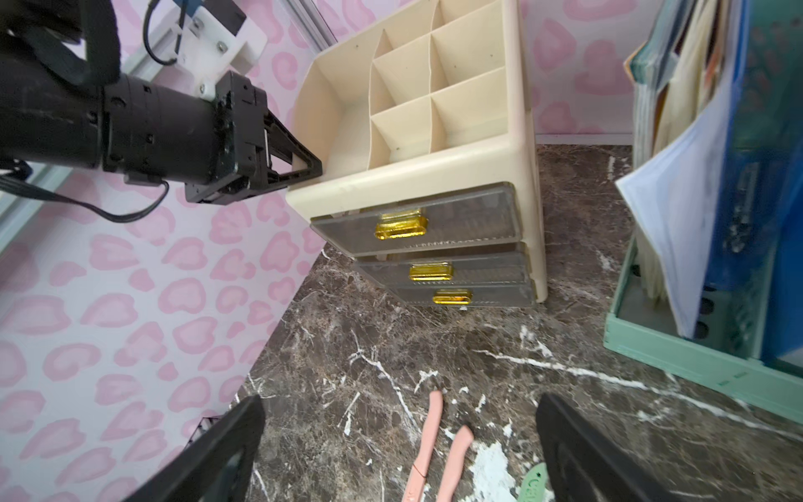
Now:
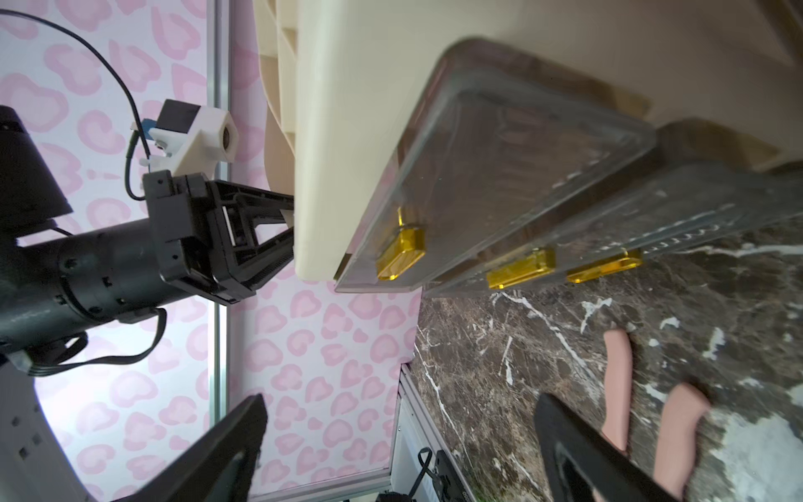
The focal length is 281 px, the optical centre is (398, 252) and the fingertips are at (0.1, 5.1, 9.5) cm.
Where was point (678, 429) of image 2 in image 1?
[457, 456]
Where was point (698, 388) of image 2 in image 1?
[470, 429]
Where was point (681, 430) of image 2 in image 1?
[458, 456]
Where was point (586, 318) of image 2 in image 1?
[419, 382]
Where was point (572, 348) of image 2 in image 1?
[405, 403]
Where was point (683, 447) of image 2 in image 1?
[457, 467]
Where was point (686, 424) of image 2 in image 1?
[461, 452]
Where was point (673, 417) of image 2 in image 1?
[456, 448]
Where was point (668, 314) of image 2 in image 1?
[464, 384]
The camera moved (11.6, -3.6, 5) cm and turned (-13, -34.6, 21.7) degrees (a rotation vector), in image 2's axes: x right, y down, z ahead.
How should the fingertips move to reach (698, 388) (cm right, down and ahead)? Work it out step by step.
Match in image 1: (470, 429)
Lens distortion: small, but non-square pixels can throw off triangulation
Estimated depth ≈ 18.8 cm
Right of the camera ≈ 20.2 cm
Down from the camera ≈ 8.6 cm
From the fingertips = (right, down, depth) - fingertips = (20.2, 8.6, 18.8) - (0.1, 5.1, 9.5) = (20.1, 3.5, 9.3) cm
Would closing now pinch that exact spot? no
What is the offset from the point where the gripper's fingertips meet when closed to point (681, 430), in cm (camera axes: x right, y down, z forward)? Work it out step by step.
Match in image 1: (458, 456)
Lens distortion: small, but non-square pixels can throw off triangulation
Estimated depth ≈ 18.9 cm
Right of the camera ≈ 19.1 cm
Down from the camera ≈ 11.2 cm
From the fingertips = (right, down, depth) - fingertips = (19.1, 11.2, 18.9) - (0.1, 5.1, 9.5) = (19.0, 6.1, 9.4) cm
Would closing now pinch that exact spot? no
